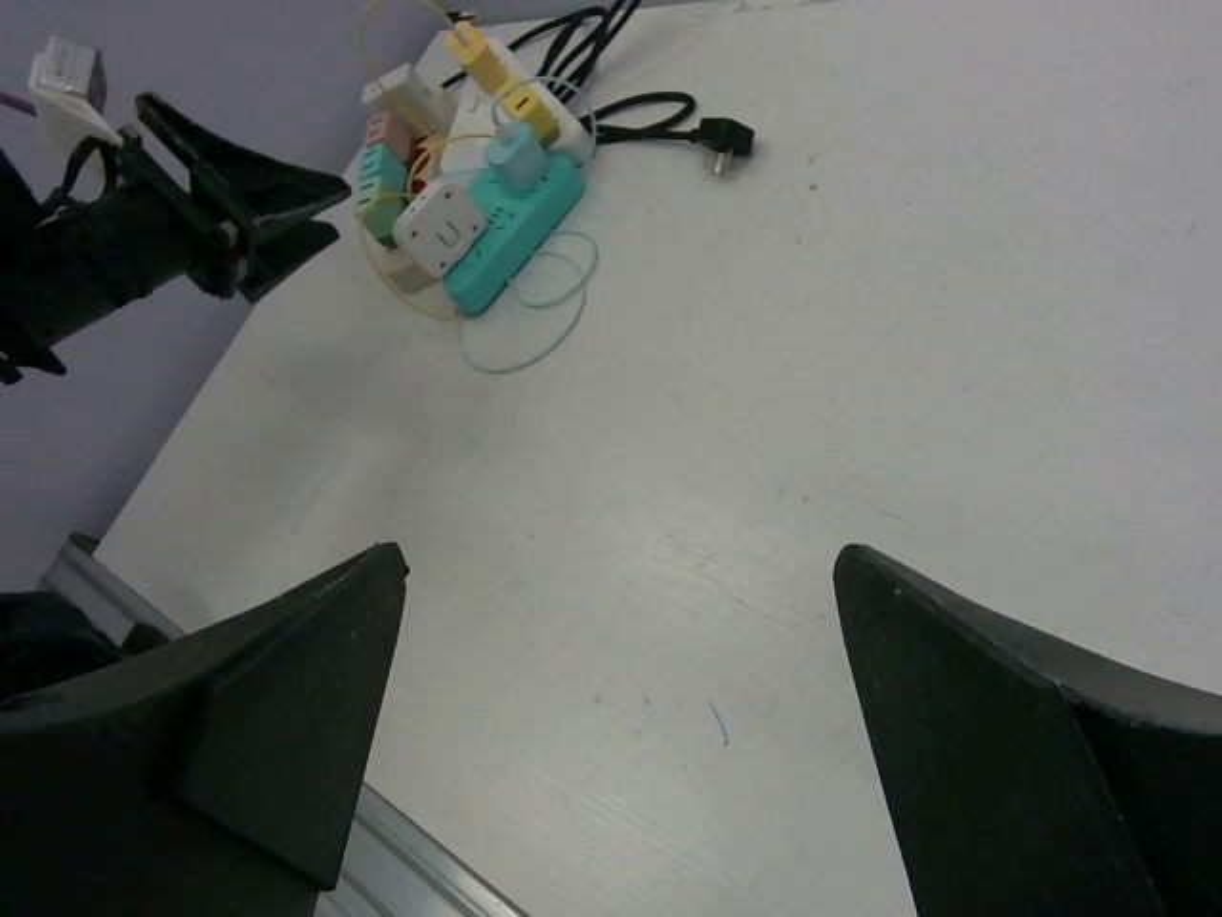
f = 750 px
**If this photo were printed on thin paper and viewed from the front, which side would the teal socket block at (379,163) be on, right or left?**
left

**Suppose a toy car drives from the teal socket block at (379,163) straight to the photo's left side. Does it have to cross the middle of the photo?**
no

